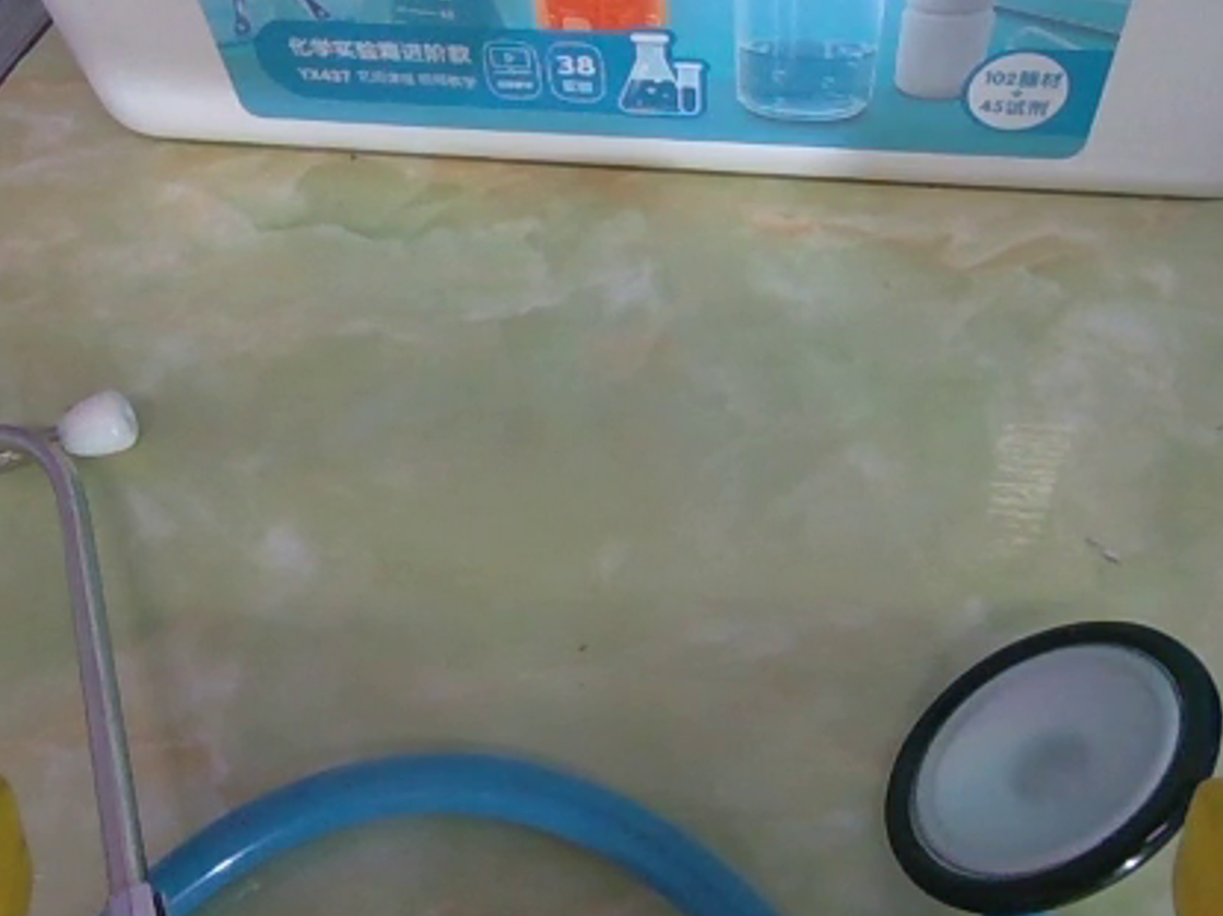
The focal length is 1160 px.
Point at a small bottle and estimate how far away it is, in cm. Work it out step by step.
Pixel: (947, 25)
Endpoints: (900, 25), (990, 37)
Size in the image = sqrt((990 - 900)^2 + (37 - 25)^2) = 91 px
Physical size: about 1.7 cm
Depth = focal length * physical size / size in the image = 1160 * 1.7 / 91 = 21.7 cm
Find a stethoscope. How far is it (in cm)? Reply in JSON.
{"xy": [1044, 776], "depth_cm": 14.6}
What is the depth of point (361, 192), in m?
0.267
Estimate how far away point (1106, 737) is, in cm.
14.4
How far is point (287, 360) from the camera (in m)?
0.234
